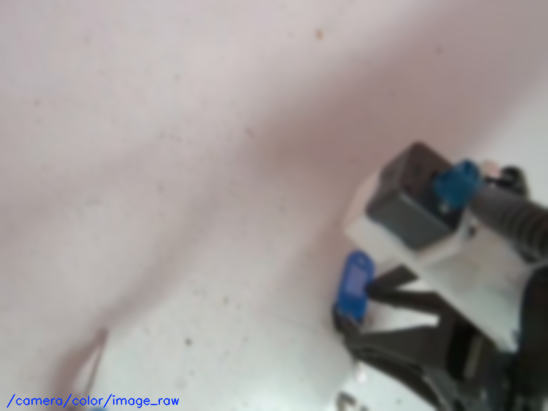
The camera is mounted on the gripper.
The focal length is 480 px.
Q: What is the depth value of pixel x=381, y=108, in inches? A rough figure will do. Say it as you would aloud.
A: Sixteen inches.
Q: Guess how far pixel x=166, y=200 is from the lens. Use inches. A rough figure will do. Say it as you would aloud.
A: Twelve inches.
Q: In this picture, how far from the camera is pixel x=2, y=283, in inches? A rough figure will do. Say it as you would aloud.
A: Ten inches.
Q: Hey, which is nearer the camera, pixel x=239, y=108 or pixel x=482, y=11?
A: Pixel x=239, y=108.
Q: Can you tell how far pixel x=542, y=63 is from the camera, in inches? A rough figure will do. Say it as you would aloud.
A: Twenty-one inches.
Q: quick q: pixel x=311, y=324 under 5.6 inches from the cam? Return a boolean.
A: False
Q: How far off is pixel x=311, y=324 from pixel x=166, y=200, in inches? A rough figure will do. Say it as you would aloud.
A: Five inches.
